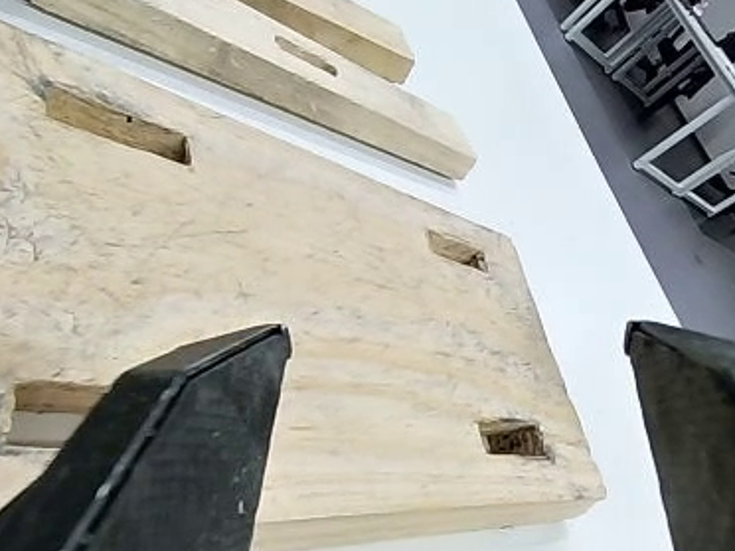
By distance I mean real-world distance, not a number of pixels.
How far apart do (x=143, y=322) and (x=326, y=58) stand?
183mm

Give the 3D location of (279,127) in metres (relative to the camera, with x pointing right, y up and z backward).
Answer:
(-0.037, 0.064, -0.271)

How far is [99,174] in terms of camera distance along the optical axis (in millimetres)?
168

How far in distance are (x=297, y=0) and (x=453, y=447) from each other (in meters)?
0.23

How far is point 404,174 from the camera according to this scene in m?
0.31

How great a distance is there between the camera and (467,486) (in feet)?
0.59

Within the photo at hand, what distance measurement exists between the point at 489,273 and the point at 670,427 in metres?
0.19

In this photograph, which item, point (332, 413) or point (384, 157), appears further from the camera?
point (384, 157)

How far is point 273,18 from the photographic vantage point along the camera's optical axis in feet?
0.99

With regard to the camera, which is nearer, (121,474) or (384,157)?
(121,474)

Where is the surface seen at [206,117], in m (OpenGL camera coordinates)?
(-0.050, 0.050, -0.206)

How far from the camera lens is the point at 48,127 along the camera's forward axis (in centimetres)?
16.7

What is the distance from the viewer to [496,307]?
0.25 metres

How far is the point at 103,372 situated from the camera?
0.449ft

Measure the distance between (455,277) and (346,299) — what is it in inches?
2.54

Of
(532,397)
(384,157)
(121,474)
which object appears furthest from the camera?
(384,157)

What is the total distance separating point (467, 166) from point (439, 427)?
18.5 cm

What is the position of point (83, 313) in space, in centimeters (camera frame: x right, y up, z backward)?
(-6.1, -0.9, -14.3)

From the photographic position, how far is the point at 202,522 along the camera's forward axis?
7.6 centimetres

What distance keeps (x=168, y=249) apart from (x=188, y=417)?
0.327ft

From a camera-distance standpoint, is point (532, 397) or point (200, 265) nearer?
point (200, 265)

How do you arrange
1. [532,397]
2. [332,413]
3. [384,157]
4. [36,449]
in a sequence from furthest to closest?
[384,157], [532,397], [332,413], [36,449]

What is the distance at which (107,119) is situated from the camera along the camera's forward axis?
7.31 inches
